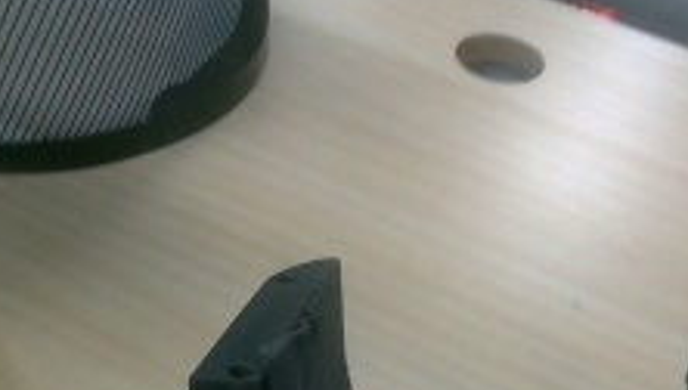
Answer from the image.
Depth reading at the surface at (432,202) in cm?
Approximately 29 cm.
Which has more distance from the camera: the surface at (488,304) or the surface at (413,112)?
I think the surface at (413,112).
Range to the surface at (237,307) in cm?
About 24 cm.
quick check: the surface at (571,388) or the surface at (401,116) closer to cam?
The surface at (571,388), it seems.
